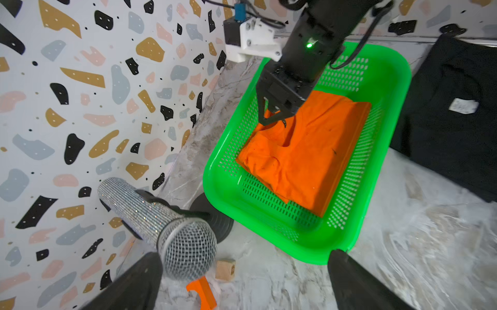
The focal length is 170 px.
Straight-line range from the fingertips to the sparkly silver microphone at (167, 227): 100 mm.
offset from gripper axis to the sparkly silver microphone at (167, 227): 74 mm to the left and 39 mm down.
